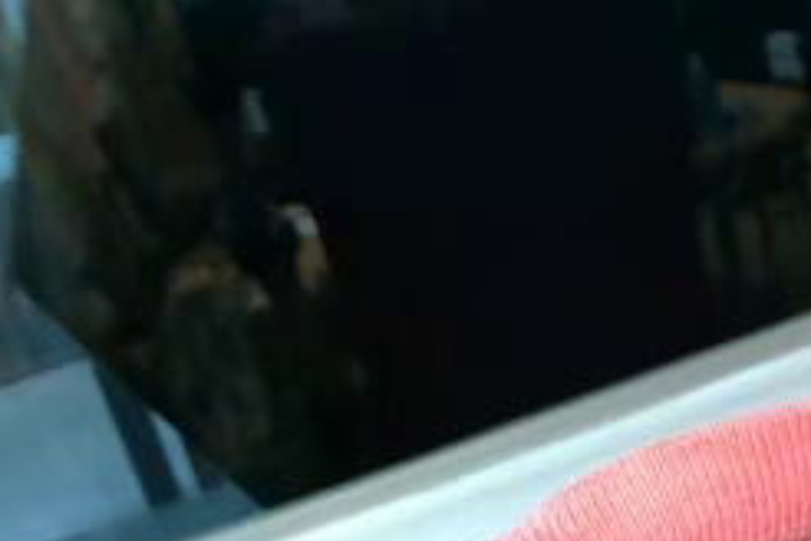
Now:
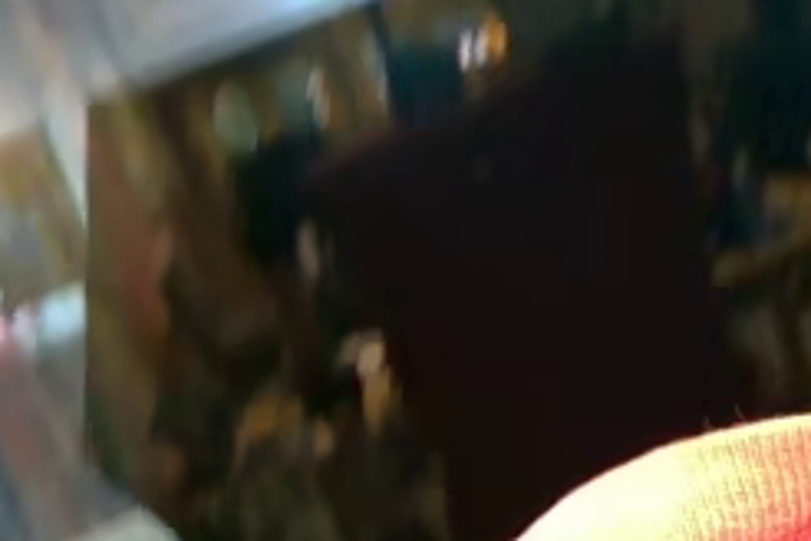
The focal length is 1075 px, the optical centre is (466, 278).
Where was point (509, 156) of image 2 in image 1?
[464, 29]
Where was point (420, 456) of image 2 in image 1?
[353, 326]
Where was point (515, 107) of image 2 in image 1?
out of view
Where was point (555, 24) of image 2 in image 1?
out of view
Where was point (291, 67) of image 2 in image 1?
out of view
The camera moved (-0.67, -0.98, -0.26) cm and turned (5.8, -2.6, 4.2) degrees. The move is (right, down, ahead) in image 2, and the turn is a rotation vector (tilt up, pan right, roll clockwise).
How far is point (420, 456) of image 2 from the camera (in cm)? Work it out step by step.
Match in image 1: (353, 326)
Lens distortion: small
With the camera's turn undone = (353, 326) rotated by (-5.8, 2.6, -4.2) degrees = (409, 442)
Shift in y = 442 - 456 = -14 px
Pixels from centre = 442 - 278 = 164 px
Depth = (focal length * move down - pixels from centre * move ahead) / shift = (1075 * (-0.98) - 164 * (-0.26)) / (-14) = (-1053.5 - (-42.64)) / (-14) = -1010.86 / (-14) = 72.2 cm
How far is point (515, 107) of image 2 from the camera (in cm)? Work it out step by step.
Match in image 1: out of view, so can't triangulate
Estimated depth ≈ 69.4 cm
